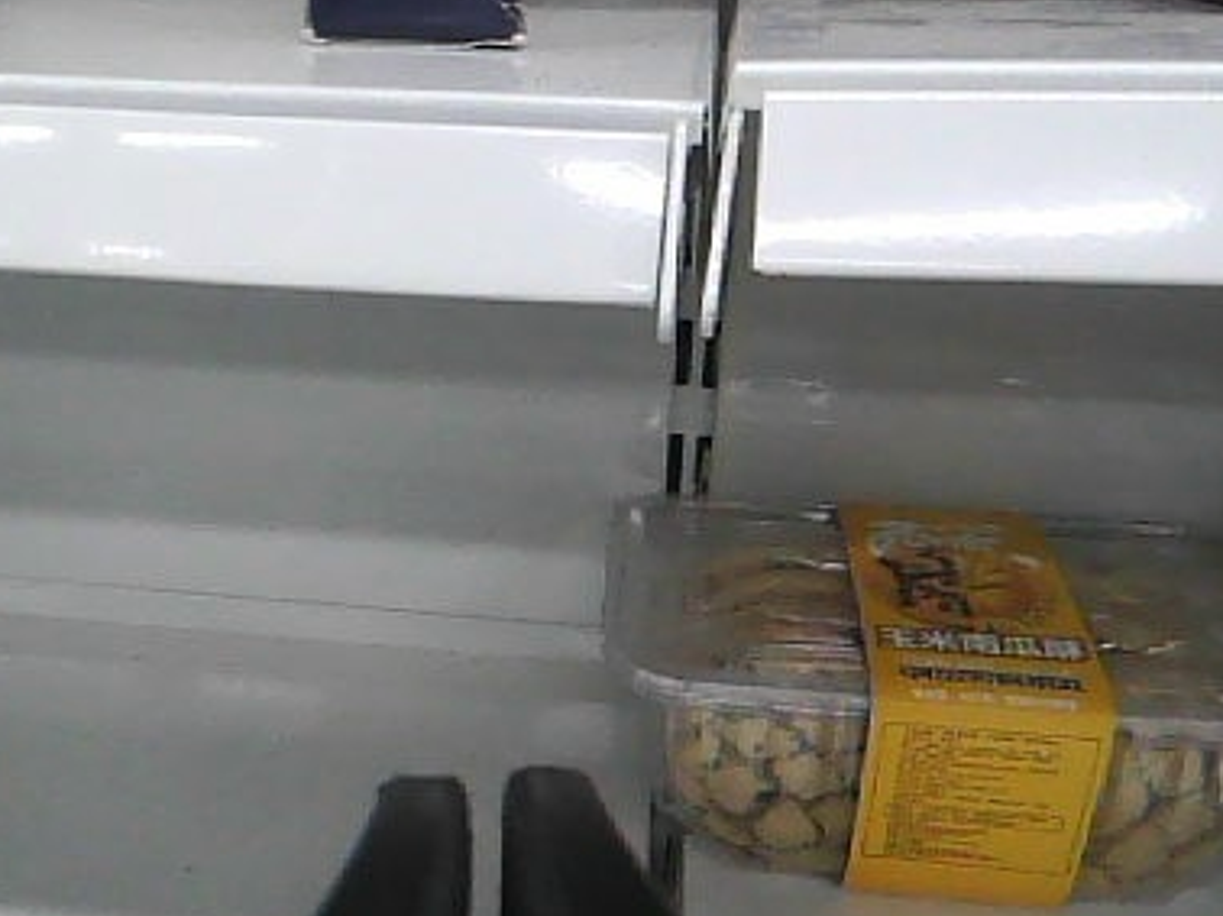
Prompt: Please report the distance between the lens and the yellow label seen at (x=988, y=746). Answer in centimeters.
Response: 50.0 centimeters

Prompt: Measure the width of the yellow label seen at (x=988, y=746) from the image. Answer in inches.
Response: 2.9 inches

